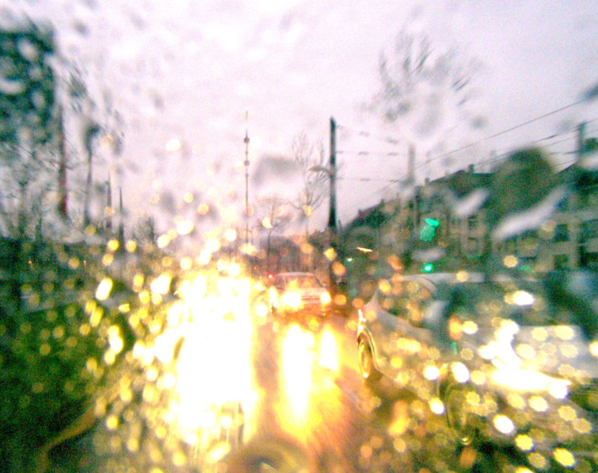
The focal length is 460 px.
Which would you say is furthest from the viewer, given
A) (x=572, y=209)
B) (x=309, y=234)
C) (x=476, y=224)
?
(x=476, y=224)

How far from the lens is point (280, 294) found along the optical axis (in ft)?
56.4

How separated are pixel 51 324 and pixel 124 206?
20636 millimetres

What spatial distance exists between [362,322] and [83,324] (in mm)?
9719

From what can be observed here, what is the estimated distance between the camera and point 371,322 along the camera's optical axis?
6390 mm

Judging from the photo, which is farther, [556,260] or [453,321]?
[556,260]

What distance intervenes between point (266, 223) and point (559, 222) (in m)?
33.2

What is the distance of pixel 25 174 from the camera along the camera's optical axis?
40.3 feet

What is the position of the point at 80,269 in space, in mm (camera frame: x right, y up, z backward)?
(-32048, -4730, -62757)

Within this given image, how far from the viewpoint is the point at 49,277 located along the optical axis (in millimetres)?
61640

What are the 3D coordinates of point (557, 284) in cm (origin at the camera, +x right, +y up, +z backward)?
(1934, -386, -3837)

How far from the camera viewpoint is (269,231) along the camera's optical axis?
40.1 m

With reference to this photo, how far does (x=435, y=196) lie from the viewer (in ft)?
256

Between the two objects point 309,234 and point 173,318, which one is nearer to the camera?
point 173,318

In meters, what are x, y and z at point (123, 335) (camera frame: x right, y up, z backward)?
(-4.40, -2.46, -10.73)

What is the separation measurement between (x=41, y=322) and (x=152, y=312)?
4388 mm

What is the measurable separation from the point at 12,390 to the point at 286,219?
35741 millimetres

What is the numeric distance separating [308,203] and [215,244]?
37.5ft

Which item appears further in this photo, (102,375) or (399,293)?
(102,375)

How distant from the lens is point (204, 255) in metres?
16.8

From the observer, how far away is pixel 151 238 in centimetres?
5271

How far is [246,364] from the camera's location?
829 cm

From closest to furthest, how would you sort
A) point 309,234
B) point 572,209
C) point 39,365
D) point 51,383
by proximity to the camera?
1. point 51,383
2. point 39,365
3. point 309,234
4. point 572,209
